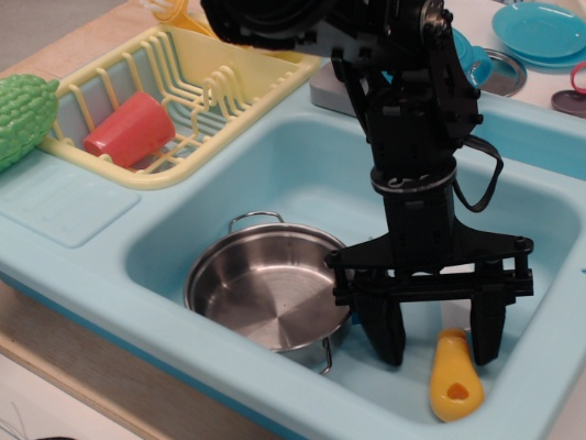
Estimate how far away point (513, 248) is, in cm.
31.7
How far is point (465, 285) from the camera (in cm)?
33.2
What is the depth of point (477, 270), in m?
0.339
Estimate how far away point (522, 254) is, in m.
0.320
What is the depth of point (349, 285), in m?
0.349
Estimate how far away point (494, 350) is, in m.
0.342
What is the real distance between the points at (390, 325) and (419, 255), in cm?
4.9
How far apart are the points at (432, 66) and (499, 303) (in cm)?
12.1
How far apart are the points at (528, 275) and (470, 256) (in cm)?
3.3
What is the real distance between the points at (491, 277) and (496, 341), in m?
0.036
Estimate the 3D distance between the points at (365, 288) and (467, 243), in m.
0.056
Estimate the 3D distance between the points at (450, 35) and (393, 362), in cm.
17.0
